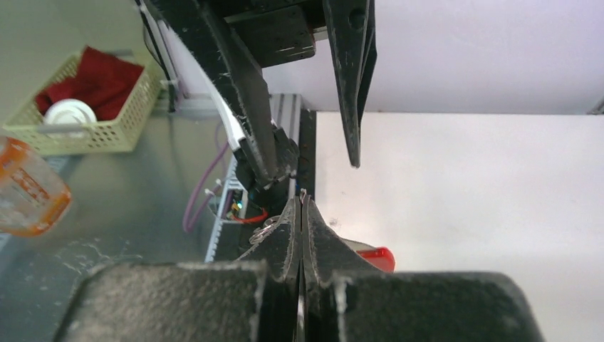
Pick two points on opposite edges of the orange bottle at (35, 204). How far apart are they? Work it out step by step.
Physical size ≈ 13.4 cm
Edge pixels: (35, 152), (35, 236)
Size in the image = 236 − 152 = 84 px
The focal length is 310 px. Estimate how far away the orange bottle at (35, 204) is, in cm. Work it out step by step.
Distance from the camera = focal length × physical size ÷ size in the image = 310 × 13.4 ÷ 84 = 49.5 cm
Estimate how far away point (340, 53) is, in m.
0.14
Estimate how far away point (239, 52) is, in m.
0.17
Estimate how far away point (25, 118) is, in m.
0.59
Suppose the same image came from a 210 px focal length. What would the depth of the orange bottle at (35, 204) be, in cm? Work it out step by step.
Distance from the camera = focal length × physical size ÷ size in the image = 210 × 13.4 ÷ 84 = 33.5 cm
